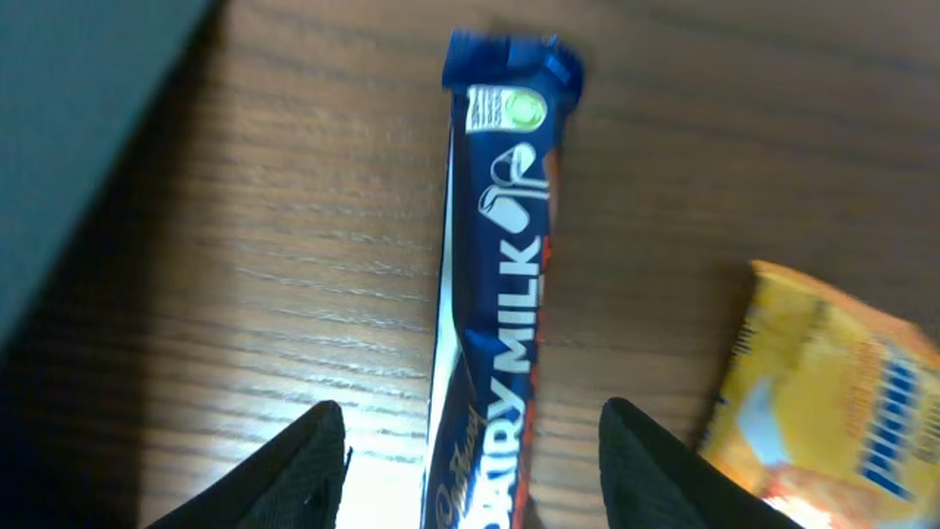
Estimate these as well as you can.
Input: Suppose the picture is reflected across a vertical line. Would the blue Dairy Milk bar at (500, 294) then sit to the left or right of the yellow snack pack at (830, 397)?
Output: Right
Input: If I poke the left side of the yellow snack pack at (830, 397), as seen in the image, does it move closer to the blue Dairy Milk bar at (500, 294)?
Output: No
